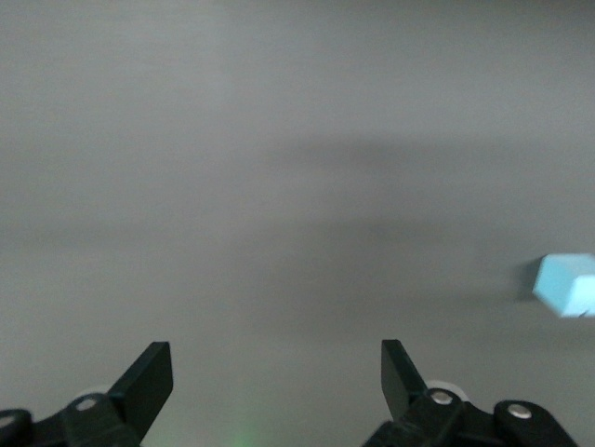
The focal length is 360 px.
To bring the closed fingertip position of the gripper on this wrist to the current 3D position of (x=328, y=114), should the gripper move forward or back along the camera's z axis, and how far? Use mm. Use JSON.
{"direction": "forward", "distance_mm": 250}

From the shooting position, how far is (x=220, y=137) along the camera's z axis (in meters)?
0.419

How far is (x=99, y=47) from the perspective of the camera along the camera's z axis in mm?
379

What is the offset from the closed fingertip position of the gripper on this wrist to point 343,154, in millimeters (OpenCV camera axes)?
(62, -150, 268)

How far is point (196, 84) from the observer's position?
0.397 metres

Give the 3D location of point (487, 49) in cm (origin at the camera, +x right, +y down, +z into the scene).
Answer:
(20.7, -19.6, 39.4)

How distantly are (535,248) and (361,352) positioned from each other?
28.7 cm

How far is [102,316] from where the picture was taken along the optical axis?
0.505m

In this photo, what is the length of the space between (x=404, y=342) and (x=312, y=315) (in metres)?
0.150

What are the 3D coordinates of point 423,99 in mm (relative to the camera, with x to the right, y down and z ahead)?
(141, -147, 411)

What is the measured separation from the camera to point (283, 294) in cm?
50.3

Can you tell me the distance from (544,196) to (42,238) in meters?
0.649

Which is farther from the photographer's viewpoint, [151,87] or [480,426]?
[151,87]

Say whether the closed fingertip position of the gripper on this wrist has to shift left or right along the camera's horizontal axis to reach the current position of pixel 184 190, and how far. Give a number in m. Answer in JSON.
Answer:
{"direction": "left", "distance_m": 0.132}

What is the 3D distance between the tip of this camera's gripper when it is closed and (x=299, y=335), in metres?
0.378

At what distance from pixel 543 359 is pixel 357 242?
37.5 centimetres

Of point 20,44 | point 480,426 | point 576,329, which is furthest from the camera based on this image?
point 576,329

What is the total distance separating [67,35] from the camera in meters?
0.374

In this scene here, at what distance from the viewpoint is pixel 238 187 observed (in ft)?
1.452

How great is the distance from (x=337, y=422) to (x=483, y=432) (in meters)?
0.570

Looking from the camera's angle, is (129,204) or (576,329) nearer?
(129,204)

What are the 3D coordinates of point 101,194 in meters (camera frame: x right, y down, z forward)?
(-0.243, -0.041, 0.439)

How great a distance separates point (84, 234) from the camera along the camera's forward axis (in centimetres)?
45.8

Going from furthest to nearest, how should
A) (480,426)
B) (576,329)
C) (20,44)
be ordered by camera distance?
(576,329)
(20,44)
(480,426)

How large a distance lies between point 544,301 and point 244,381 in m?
0.465

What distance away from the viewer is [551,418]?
9.6cm
